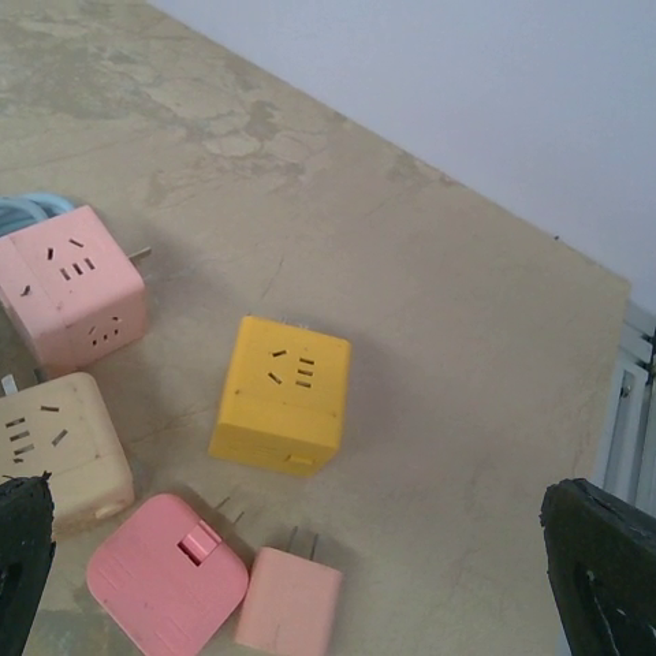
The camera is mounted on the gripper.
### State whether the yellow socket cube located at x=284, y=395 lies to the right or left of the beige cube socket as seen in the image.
right

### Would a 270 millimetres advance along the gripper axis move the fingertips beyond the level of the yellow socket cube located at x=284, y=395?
yes

